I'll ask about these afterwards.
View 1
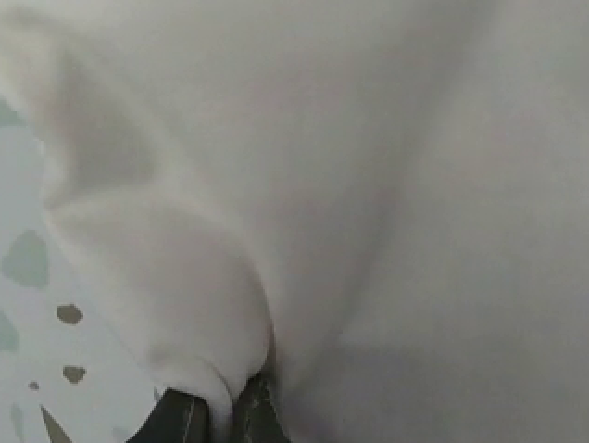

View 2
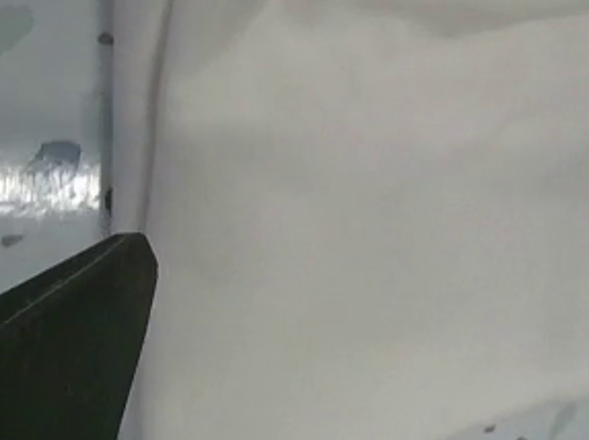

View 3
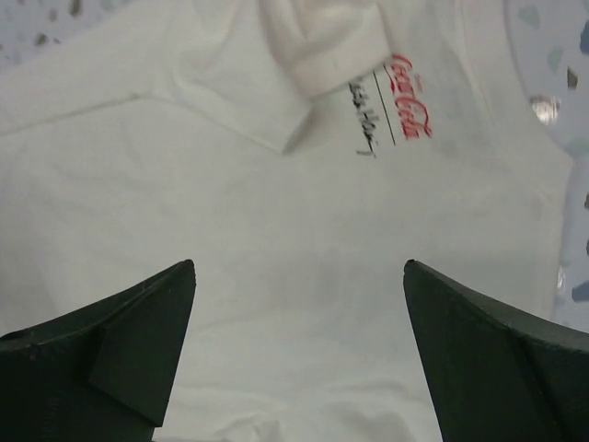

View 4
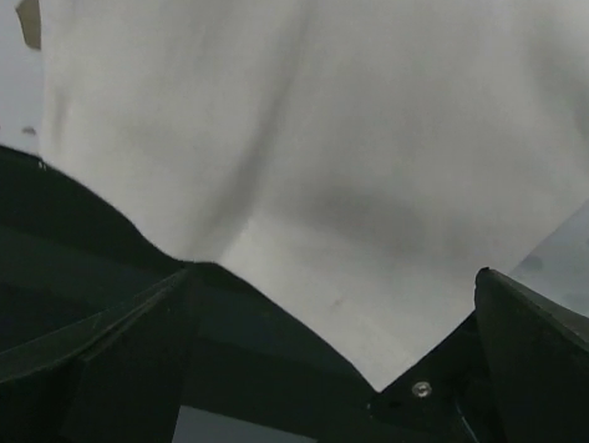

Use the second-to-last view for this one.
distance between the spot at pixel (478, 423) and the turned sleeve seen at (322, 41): 11 in
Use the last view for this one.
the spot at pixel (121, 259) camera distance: 8 in
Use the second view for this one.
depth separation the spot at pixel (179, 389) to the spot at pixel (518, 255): 2 in
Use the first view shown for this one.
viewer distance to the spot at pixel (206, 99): 5 in
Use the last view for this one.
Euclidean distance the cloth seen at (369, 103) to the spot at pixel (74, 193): 5 in
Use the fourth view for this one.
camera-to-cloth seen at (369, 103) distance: 7 in
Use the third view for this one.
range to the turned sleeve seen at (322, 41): 11 in
